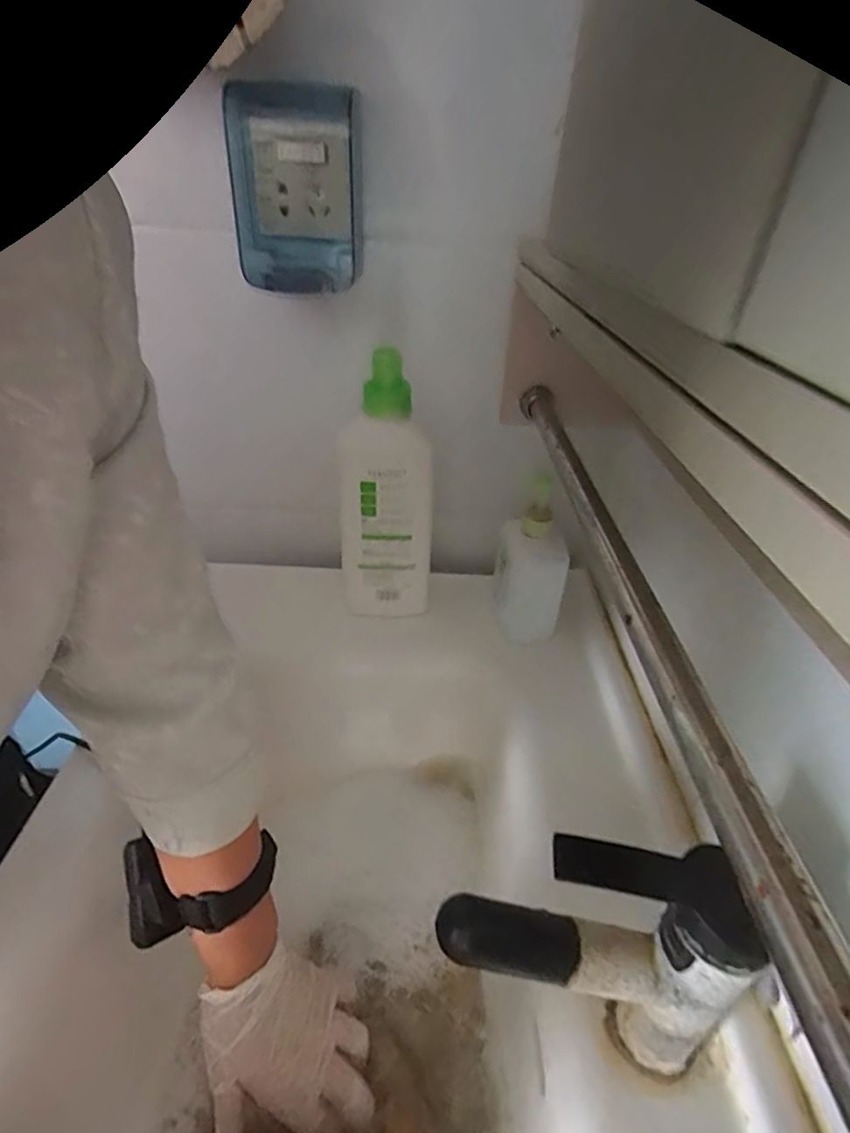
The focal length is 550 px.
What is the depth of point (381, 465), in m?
0.527
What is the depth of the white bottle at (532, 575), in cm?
58.8
